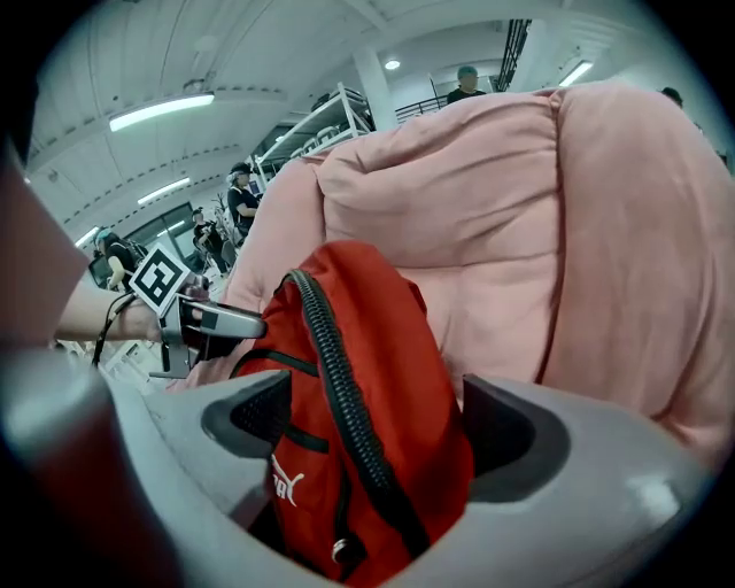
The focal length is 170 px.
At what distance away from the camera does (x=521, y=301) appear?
0.14 m

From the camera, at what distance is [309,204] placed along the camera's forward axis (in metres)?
0.30

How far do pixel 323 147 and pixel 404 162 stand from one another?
2.31 metres

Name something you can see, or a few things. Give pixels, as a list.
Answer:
- backpack [369,345]

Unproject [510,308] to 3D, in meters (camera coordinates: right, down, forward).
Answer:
(0.136, 0.016, 0.142)

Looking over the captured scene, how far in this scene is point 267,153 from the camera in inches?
81.94

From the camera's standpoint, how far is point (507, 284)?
0.15 metres

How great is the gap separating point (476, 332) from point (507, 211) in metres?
0.13

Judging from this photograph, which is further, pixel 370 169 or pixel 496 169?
pixel 370 169

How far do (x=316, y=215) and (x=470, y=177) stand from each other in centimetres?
26.3

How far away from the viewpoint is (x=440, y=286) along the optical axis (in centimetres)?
20.8

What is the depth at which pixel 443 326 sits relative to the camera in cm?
19.4

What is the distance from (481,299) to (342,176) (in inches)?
9.98

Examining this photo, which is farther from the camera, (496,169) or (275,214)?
(275,214)

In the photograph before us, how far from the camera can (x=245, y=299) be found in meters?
0.28

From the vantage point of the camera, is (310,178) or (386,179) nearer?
(386,179)

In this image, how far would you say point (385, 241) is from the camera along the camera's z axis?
0.23m

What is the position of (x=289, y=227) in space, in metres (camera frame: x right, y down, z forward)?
(-0.150, -0.119, 0.299)
